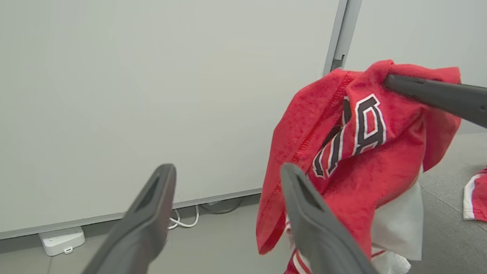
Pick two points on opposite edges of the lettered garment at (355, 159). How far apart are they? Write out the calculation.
Physical span ~ 11.8 cm
Opposite edges: (272, 137), (417, 176)
Span in pixels = sqrt((417 - 272)**2 + (176 - 137)**2) = 150 px
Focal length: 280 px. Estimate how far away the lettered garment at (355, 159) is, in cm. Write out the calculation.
Depth = focal length * physical span / span in pixels = 280 * 11.8 / 150 = 22.0 cm
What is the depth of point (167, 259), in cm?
72.6
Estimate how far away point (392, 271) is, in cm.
25.4
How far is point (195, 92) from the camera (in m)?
0.687
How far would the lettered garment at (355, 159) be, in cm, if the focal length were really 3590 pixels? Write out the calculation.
Depth = focal length * physical span / span in pixels = 3590 * 11.8 / 150 = 282.4 cm
